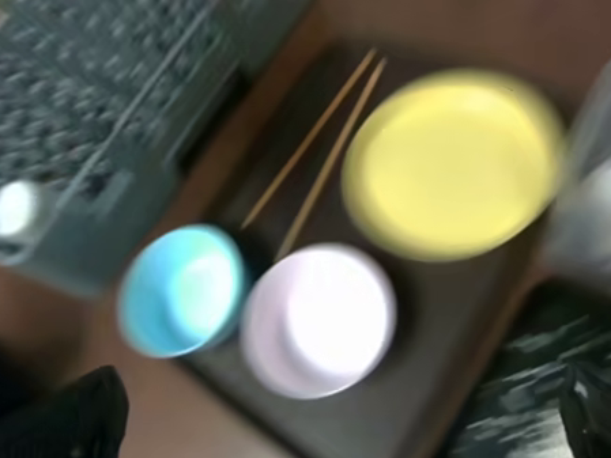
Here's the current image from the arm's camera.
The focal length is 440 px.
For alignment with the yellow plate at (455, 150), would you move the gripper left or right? right
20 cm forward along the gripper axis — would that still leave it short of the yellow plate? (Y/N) Y
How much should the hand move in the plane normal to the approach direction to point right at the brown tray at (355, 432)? right: 1.6 cm, then down: 21.7 cm
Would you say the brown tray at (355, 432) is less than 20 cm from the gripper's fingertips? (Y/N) N
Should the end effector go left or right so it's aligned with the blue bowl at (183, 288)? left
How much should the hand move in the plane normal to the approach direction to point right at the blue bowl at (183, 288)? left: 15.7 cm, then down: 15.9 cm
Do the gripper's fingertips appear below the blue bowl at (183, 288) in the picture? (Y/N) Y
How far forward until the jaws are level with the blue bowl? 31.5 cm
